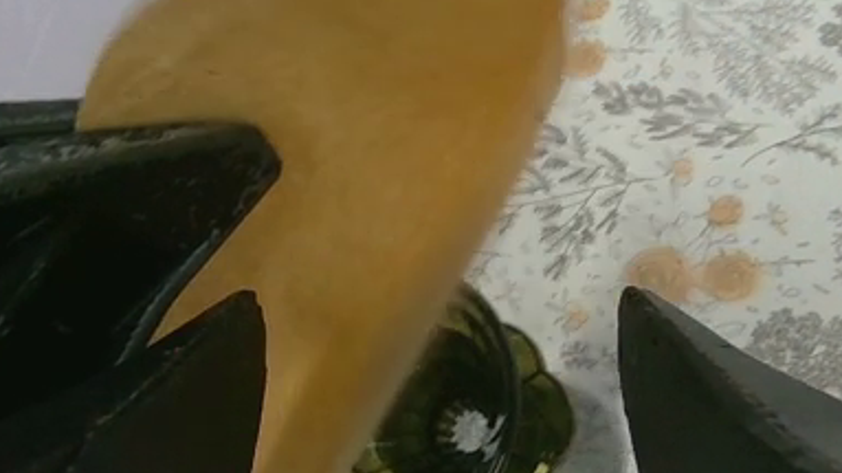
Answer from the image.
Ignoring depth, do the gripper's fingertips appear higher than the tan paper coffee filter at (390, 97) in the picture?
Nope
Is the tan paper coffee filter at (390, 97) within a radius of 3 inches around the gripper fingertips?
Yep
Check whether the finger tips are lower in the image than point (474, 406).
Nope
